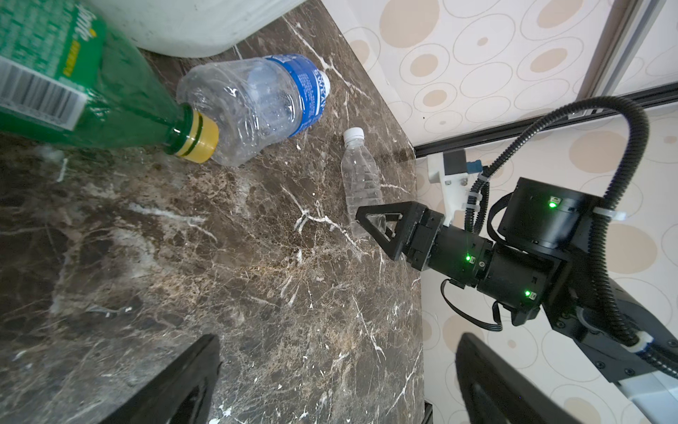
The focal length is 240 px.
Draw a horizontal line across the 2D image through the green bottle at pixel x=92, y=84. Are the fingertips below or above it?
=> The fingertips appear below the green bottle at pixel x=92, y=84 in the 2D image.
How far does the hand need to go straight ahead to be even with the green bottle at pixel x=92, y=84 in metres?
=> That'd be 0.049 metres.
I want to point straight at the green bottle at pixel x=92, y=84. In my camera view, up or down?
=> Up, as the camera sees it.
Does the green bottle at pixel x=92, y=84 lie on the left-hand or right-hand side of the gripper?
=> The green bottle at pixel x=92, y=84? left.
